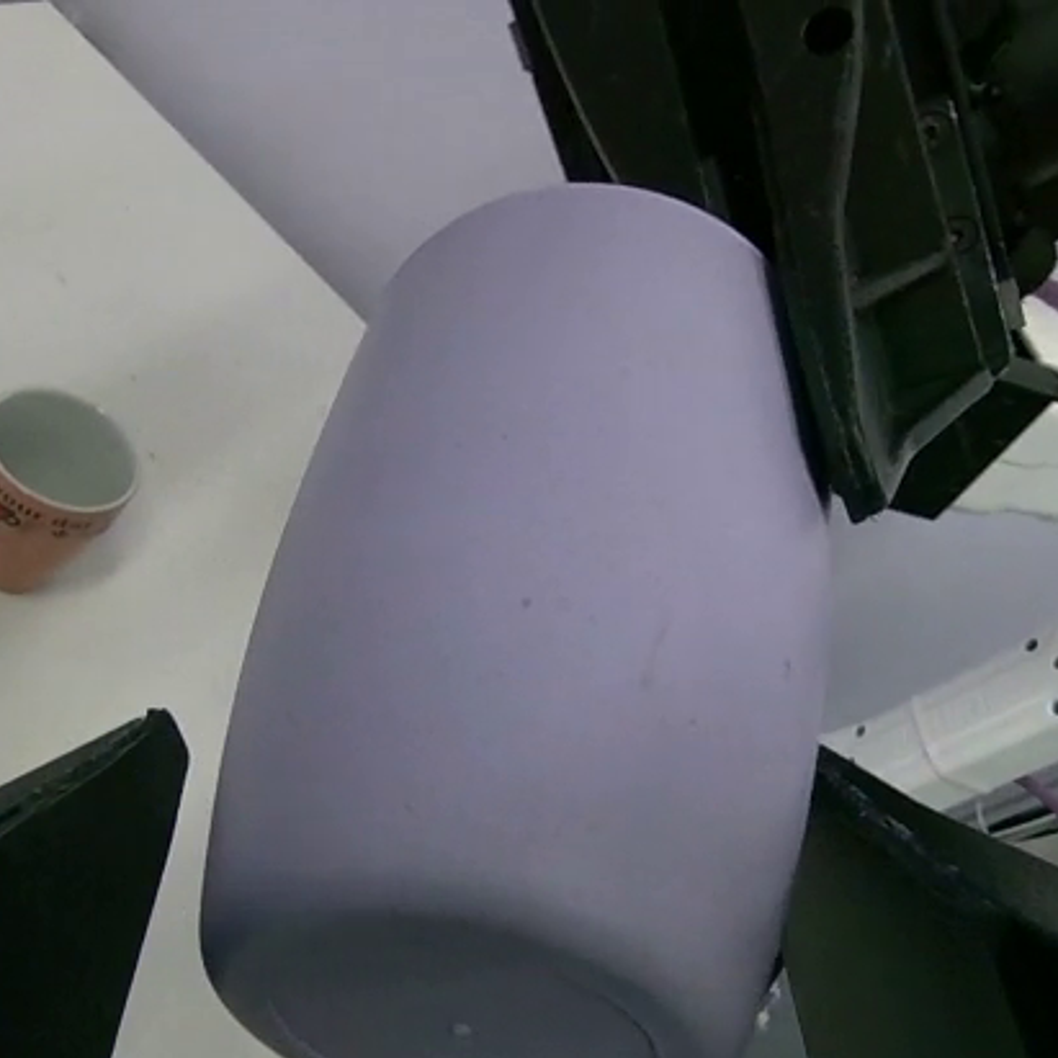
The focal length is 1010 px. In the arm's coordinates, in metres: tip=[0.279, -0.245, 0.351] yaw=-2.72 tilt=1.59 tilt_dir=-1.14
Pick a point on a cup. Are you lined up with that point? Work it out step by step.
Cup: at (39, 508)
Spot straight below the gripper: (463, 744)
Gap right in the image ≈ -0.056 m
Gap up in the image ≈ 0.229 m
Image right, in the arm's axes = (cos(yaw), sin(yaw)) = (cos(-2.72), sin(-2.72)) = (-0.912, -0.409)
Image up, in the arm's axes = (-sin(yaw), cos(yaw)) = (0.409, -0.912)
Move = gap right × image right + gap up × image up = -0.056 × (-0.912, -0.409) + 0.229 × (0.409, -0.912) = (0.145, -0.186) m
Target = tip + move = (0.279, -0.245) + (0.145, -0.186) = (0.424, -0.431) m
Distance to move = √(0.145² + (-0.186)²) = 0.236 m
Lined up (within 0.02 m)? 0.236 ≥ 0.02, so no
